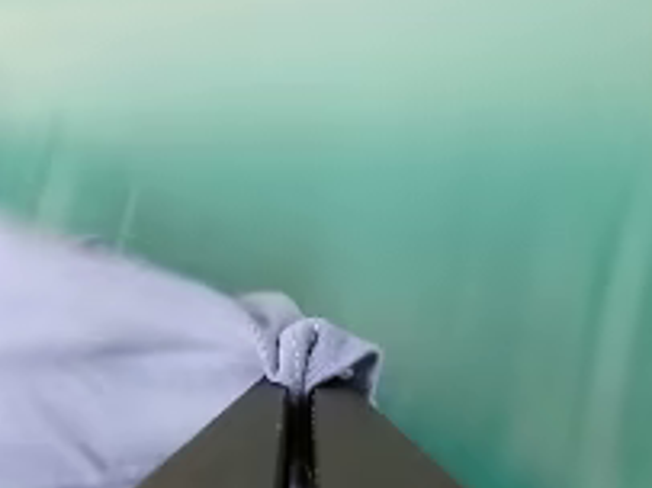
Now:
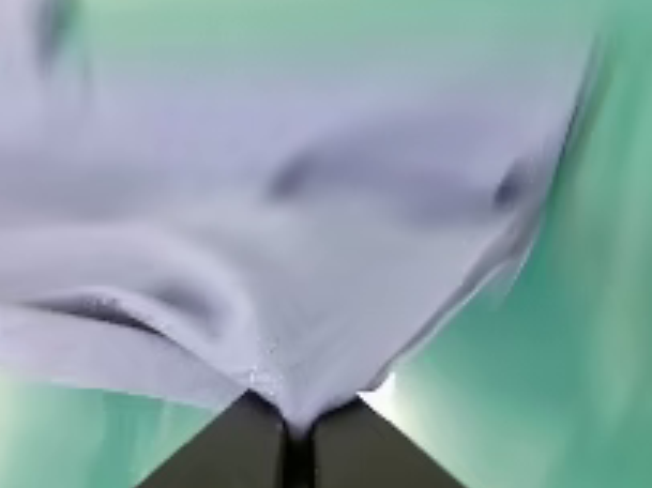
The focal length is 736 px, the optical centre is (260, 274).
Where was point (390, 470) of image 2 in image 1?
on the gripper
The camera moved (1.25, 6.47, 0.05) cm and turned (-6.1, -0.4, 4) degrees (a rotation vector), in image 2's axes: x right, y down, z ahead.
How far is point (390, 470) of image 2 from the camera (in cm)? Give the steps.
Same point in image 1: it moves with the camera, so can't triangulate
Depth ≈ 11.5 cm
